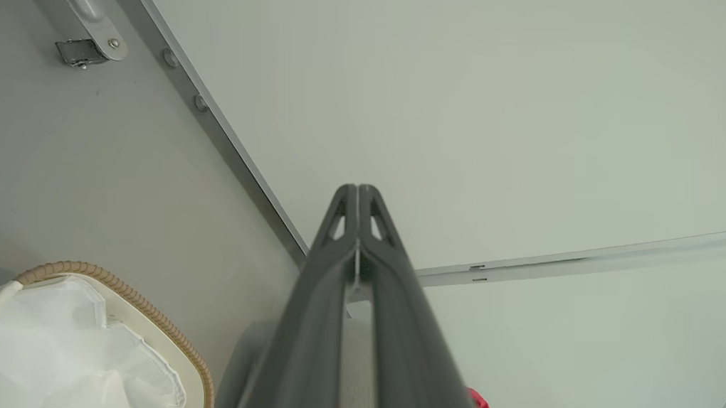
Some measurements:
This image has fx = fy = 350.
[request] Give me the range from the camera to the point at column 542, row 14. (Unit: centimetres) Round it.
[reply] Around 48 centimeters
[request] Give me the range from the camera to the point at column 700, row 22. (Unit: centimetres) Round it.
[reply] Around 45 centimeters
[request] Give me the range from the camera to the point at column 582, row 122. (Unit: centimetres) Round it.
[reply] Around 58 centimeters
